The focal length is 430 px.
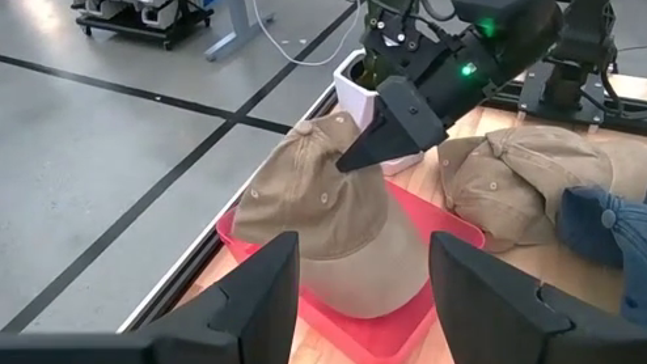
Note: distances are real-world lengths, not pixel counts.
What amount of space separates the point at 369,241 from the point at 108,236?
5.846 feet

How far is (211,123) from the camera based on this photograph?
2.452m

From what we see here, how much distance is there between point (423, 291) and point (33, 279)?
5.966 feet

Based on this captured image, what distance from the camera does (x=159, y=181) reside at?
211.3cm

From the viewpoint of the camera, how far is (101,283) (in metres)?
1.686

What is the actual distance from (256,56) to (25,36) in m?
2.217

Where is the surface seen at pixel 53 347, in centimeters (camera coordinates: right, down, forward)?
(-2.3, 1.4, 3.7)

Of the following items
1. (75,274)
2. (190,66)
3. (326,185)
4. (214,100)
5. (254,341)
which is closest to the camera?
(254,341)

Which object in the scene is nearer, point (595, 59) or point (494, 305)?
point (494, 305)

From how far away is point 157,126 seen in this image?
2.485m

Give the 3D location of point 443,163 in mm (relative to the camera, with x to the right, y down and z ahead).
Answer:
(170, -27, 599)

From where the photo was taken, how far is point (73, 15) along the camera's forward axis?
3.914 meters

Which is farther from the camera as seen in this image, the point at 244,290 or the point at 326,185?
the point at 326,185

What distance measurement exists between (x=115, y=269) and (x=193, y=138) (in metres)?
0.883

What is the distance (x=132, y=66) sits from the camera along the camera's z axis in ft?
10.131

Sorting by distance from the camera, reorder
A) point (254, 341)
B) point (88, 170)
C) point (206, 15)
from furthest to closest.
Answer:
point (206, 15) → point (88, 170) → point (254, 341)

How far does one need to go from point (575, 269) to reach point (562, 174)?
0.368 feet

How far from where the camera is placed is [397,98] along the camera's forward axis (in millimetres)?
290

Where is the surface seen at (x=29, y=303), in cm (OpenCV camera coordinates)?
(-114.3, 47.1, 164.9)

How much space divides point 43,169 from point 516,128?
2441 millimetres

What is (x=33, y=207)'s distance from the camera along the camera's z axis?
2.053 m

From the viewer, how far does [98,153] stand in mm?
2333

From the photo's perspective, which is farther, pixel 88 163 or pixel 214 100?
pixel 214 100
